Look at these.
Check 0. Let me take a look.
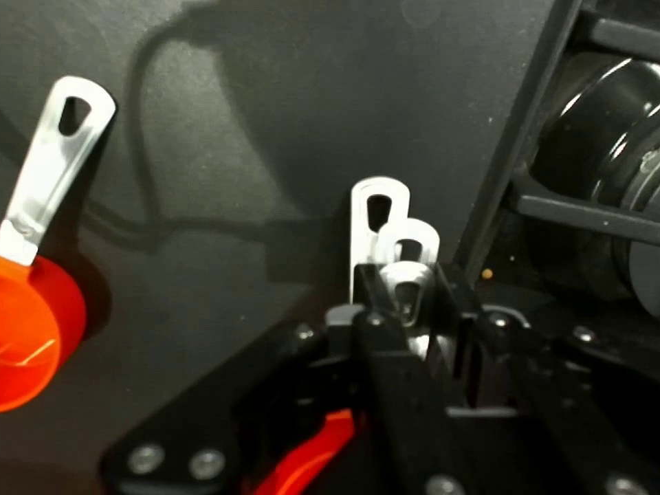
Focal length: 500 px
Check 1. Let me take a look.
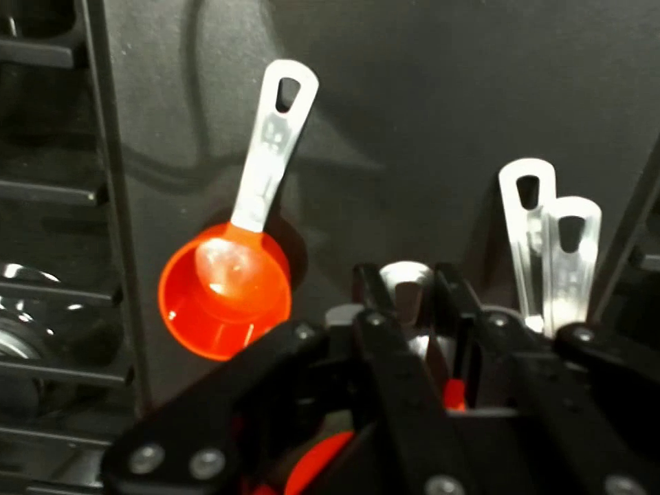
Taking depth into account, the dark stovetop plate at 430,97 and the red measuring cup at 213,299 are 13.3 centimeters apart.
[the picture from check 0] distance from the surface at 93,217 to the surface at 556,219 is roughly 17.4 centimeters
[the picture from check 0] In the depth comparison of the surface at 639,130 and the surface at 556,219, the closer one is the surface at 556,219.
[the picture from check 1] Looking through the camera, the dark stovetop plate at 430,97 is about 19.8 centimeters away.
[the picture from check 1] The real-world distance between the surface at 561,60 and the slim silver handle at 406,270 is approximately 9.9 centimeters.
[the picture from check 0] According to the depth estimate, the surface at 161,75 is 17.1 centimeters from the camera.
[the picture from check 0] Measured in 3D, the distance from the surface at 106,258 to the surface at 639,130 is 24.0 centimeters.
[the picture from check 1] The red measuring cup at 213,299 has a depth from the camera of 23.9 centimeters.
